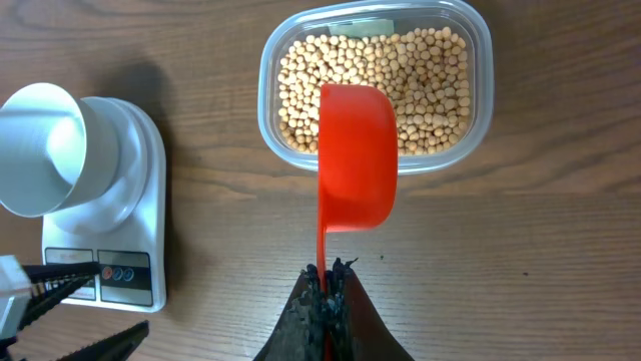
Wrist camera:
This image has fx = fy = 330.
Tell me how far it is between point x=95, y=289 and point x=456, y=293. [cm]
approx 35.8 cm

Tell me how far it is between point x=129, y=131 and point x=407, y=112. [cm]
approx 26.1 cm

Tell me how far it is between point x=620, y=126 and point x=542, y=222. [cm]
approx 9.0 cm

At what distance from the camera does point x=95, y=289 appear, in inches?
13.4 in.

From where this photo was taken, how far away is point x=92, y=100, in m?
Depth: 0.325 m.

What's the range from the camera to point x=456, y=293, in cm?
Close to 26.4 cm.

